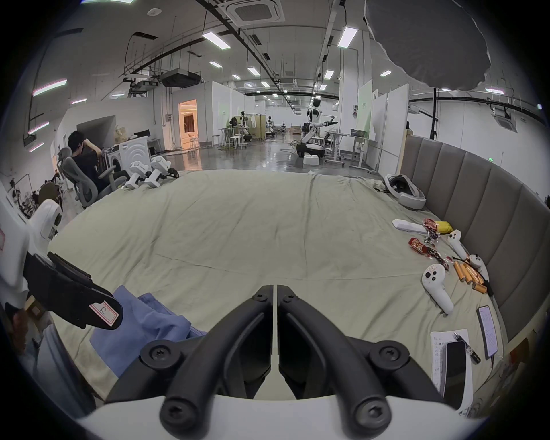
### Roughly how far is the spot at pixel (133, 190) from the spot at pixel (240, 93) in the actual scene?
Roughly 734.1 centimetres.

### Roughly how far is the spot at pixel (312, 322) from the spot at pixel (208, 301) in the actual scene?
Roughly 25.5 centimetres.

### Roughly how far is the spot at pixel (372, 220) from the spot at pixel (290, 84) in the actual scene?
Roughly 768.6 centimetres.

